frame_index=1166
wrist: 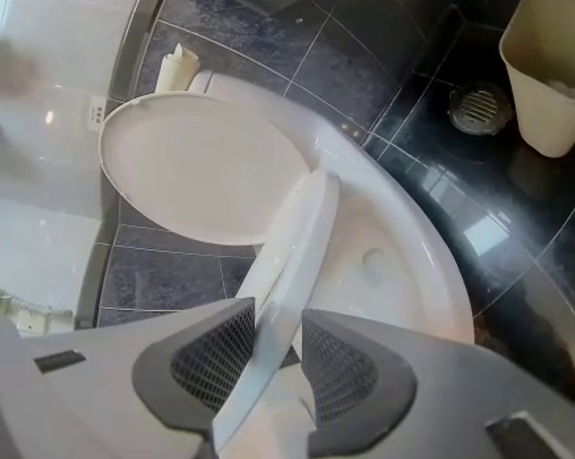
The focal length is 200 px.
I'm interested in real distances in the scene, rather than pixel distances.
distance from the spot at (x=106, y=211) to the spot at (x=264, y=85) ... 71.6 centimeters
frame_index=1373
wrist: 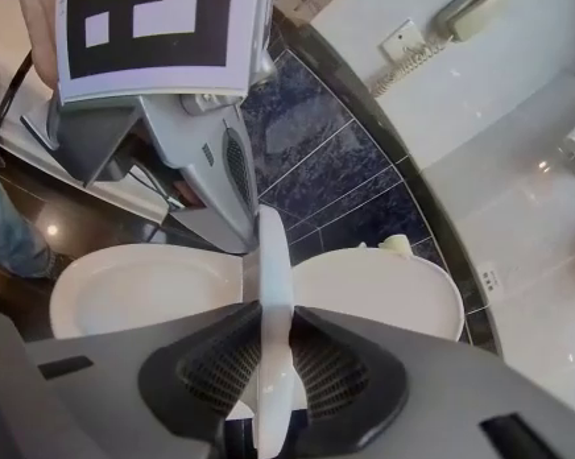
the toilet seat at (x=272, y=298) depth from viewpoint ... 11.4 centimeters
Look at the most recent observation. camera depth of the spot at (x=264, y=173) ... 58.5 centimeters
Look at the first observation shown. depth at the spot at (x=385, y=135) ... 67.5 centimeters
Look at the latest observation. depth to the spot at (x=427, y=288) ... 35.0 centimeters
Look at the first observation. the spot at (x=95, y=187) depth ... 50.4 centimeters
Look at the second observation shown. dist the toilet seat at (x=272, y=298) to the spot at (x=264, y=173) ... 52.0 centimeters
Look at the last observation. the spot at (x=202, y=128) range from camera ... 8.2 centimeters
